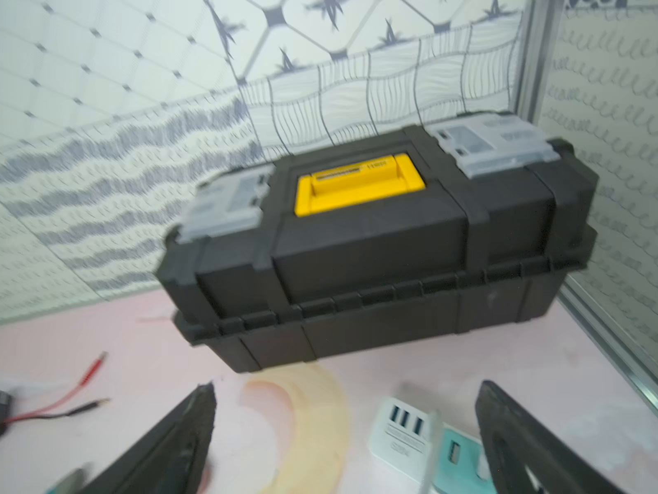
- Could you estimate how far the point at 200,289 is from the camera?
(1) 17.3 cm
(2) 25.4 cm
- 2
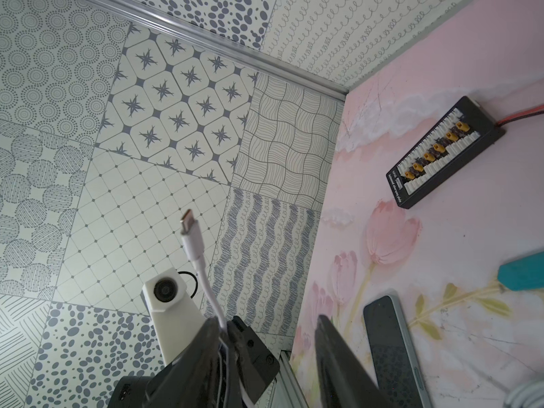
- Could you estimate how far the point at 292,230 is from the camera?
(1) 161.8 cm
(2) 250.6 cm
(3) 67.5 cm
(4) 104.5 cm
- 3
